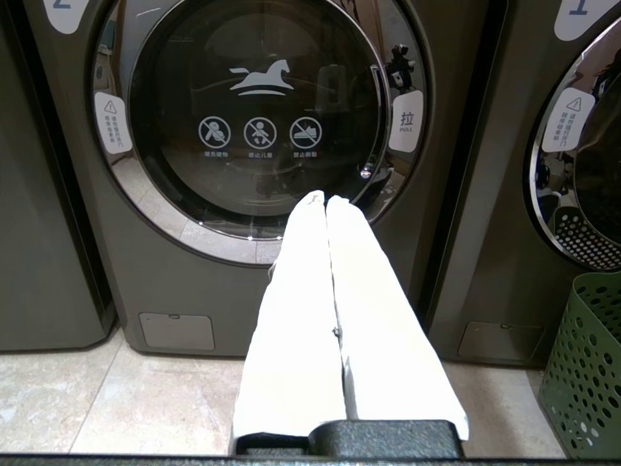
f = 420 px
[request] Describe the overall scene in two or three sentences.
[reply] A row of dark grey front-loading laundry machines stands on a light tiled floor, with the middle machine's round glass door shut. A gripper with two white fingers reaches up toward that door from the bottom of the view. A green basket full of holes sits at the right edge.
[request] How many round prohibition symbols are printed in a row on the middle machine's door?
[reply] Three symbols
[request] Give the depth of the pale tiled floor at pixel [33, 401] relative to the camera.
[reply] It's roughly 861 millimeters from the lens.
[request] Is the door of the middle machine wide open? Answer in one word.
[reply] No
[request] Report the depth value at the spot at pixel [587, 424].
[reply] Somewhere near 758 millimeters.
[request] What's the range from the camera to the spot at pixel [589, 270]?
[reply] That's 815 millimeters.
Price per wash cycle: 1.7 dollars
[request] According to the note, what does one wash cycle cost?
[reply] 1.7 dollars
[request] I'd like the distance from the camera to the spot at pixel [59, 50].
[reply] Its depth is about 597 millimeters.
